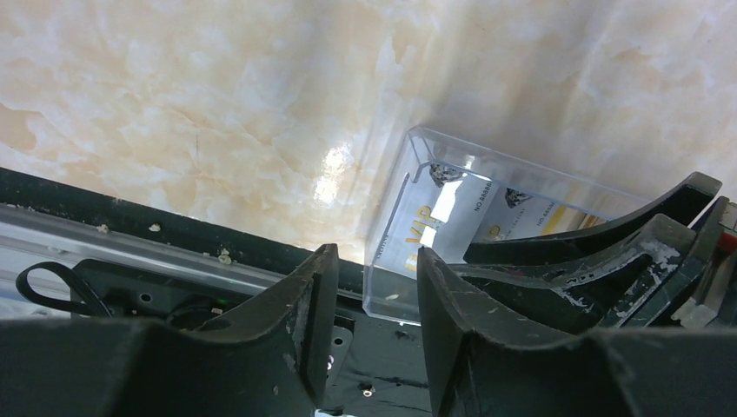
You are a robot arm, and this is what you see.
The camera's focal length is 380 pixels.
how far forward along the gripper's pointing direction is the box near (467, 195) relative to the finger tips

7.6 cm.

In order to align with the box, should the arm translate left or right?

Right.

